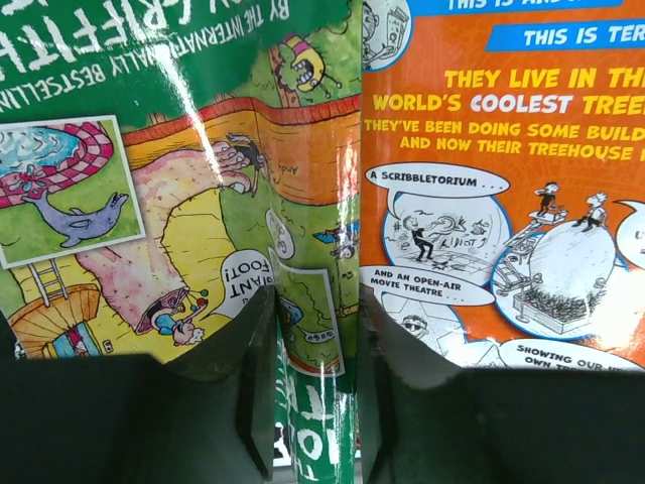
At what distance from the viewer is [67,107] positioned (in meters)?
0.127

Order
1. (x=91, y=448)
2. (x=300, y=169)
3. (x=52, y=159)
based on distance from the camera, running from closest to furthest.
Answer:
(x=91, y=448), (x=300, y=169), (x=52, y=159)

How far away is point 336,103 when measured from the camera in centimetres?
10.6

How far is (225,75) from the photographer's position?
0.413 ft

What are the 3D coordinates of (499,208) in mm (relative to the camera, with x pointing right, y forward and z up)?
(58, 130, 13)

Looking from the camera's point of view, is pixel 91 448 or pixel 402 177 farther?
pixel 402 177

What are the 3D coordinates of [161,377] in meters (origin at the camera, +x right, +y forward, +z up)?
(-0.014, 0.034, -0.012)

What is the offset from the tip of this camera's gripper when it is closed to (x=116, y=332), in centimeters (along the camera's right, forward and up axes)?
(-8.1, 0.6, -1.5)

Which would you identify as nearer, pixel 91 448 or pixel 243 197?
pixel 91 448

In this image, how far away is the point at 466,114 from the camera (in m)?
0.122

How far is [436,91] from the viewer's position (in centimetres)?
12.2

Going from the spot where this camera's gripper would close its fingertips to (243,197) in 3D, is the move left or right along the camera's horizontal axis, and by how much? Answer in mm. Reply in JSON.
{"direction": "left", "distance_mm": 27}

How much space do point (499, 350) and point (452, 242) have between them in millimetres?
45

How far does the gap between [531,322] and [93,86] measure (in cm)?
17.1

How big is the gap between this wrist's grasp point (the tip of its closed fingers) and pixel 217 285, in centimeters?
4.0

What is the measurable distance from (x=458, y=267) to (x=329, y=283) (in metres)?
0.050

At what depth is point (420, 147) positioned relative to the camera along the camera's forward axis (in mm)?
129

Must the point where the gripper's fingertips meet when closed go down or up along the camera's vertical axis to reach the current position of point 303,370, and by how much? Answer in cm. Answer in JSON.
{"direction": "down", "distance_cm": 2.2}

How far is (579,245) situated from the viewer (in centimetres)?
13.0

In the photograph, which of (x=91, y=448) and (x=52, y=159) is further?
(x=52, y=159)

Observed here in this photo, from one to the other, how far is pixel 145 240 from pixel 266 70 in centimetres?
7.8

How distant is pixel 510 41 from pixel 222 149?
3.82 inches

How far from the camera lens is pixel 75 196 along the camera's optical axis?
138mm

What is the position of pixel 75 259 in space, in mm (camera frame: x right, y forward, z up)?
(-93, 146, -5)

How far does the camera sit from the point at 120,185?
0.458 feet

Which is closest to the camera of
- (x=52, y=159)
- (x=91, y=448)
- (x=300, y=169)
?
(x=91, y=448)
